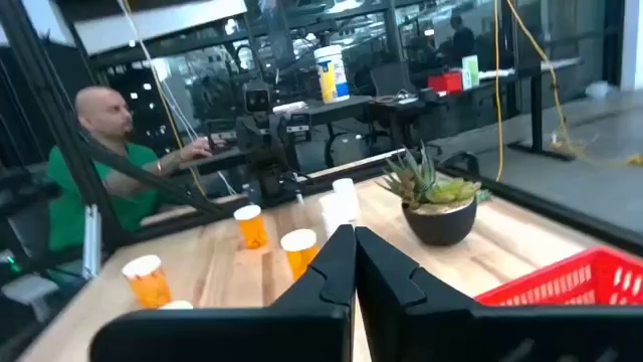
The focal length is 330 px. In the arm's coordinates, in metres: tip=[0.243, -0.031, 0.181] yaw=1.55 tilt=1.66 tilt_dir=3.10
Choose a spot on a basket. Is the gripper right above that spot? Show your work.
Basket: pixel (597, 277)
Where the gripper would land: below the picture
Gap right in the picture ≈ 0.192 m
Gap up in the picture ≈ 0.151 m
Picture right, in the arm's axes = (cos(yaw), sin(yaw)) = (cos(1.55), sin(1.55)) = (0.021, 1.000)
Picture up, in the arm's axes = (-sin(yaw), cos(yaw)) = (-1.000, 0.021)
Move = gap right × picture right + gap up × picture up = 0.192 × (0.021, 1.000) + 0.151 × (-1.000, 0.021) = (-0.147, 0.195) m
Target = tip + move = (0.243, -0.031) + (-0.147, 0.195) = (0.096, 0.164) m
Distance to move = √((-0.147)² + 0.195²) = 0.244 m
Lined up (within 0.02 m)? 0.244 ≥ 0.02, so no
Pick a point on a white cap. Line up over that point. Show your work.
White cap: pixel (139, 267)
Where the gripper would land: below the picture
Gap right in the picture ≈ -0.308 m
Gap up in the picture ≈ 0.294 m
Picture right, in the arm's axes = (cos(yaw), sin(yaw)) = (cos(1.55), sin(1.55)) = (0.021, 1.000)
Picture up, in the arm's axes = (-sin(yaw), cos(yaw)) = (-1.000, 0.021)
Move = gap right × picture right + gap up × picture up = -0.308 × (0.021, 1.000) + 0.294 × (-1.000, 0.021) = (-0.300, -0.302) m
Target = tip + move = (0.243, -0.031) + (-0.300, -0.302) = (-0.057, -0.333) m
Distance to move = √((-0.300)² + (-0.302)²) = 0.426 m
Lined up already (within 0.02 m)? 0.426 ≥ 0.02, so no
